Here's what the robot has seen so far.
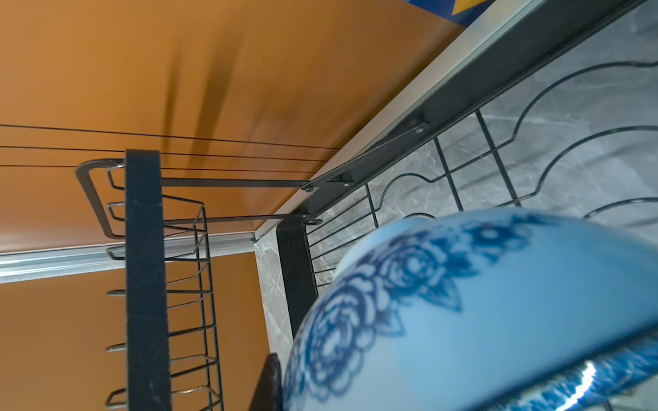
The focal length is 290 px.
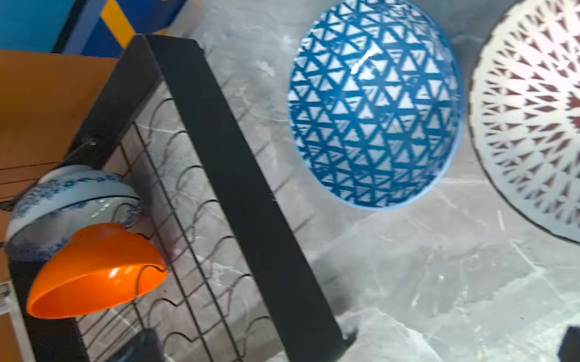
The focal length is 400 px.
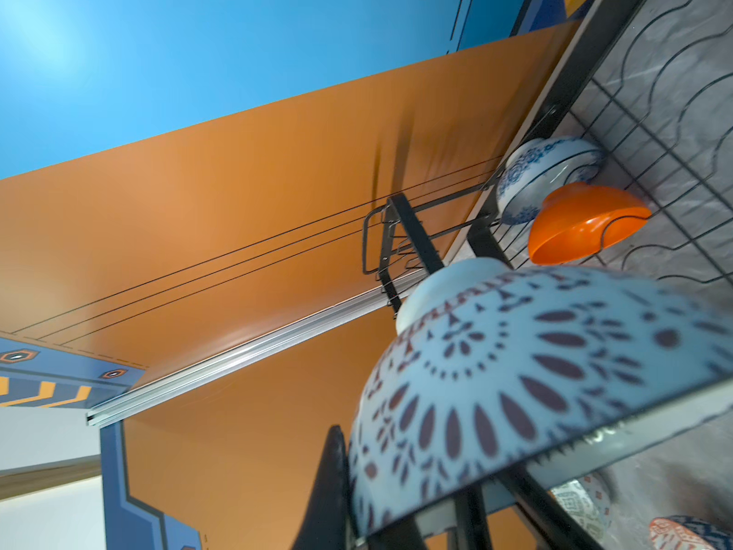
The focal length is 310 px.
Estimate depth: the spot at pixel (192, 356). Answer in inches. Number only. 28.2
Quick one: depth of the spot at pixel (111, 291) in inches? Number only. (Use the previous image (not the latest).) 18.9
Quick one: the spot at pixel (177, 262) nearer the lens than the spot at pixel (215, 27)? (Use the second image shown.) No.
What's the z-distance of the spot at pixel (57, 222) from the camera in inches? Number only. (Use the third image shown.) 11.4
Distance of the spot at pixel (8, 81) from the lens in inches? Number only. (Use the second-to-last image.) 17.3
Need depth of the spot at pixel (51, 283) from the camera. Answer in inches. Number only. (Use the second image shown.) 15.5
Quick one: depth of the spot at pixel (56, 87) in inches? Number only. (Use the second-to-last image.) 18.7
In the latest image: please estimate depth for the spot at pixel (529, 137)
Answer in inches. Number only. 14.1
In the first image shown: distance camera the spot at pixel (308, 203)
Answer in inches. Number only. 14.1
